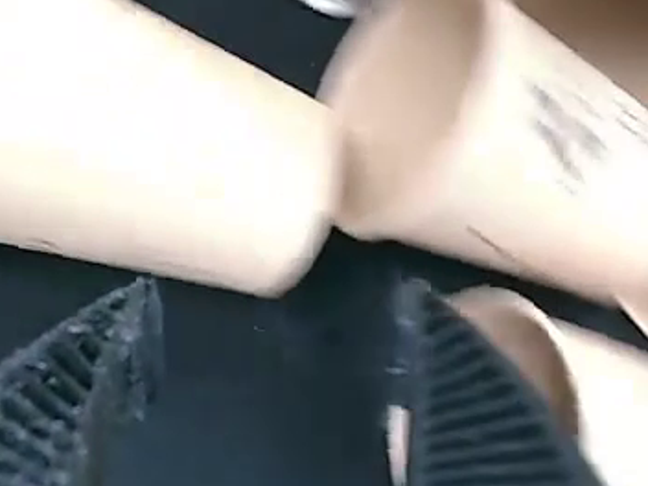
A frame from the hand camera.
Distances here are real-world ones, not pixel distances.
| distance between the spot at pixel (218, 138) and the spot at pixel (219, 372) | 8.3 cm. |
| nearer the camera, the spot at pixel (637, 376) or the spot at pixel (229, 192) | The spot at pixel (229, 192). |
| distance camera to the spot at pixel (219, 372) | 23.5 cm. |
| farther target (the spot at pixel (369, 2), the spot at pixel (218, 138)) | The spot at pixel (369, 2). |
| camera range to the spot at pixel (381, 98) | 22.6 cm. |
